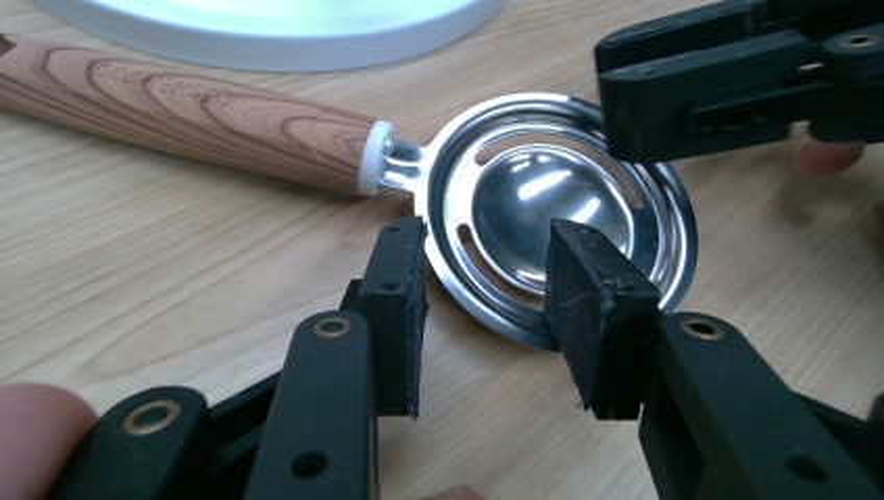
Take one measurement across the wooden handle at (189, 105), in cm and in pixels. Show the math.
Actual span: about 2.0 cm
Edge pixels: (177, 156), (197, 75)
Span in pixels = sqrt((197 - 177)^2 + (156 - 75)^2) = 83 px
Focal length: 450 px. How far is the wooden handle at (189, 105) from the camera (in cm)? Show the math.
Distance = focal length * actual span / span in pixels = 450 * 2.0 / 83 = 10.8 cm
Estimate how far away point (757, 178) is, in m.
0.153
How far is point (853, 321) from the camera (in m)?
0.130
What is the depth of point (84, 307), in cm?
9.6
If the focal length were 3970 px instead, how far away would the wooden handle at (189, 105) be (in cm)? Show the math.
Distance = focal length * actual span / span in pixels = 3970 * 2.0 / 83 = 95.7 cm
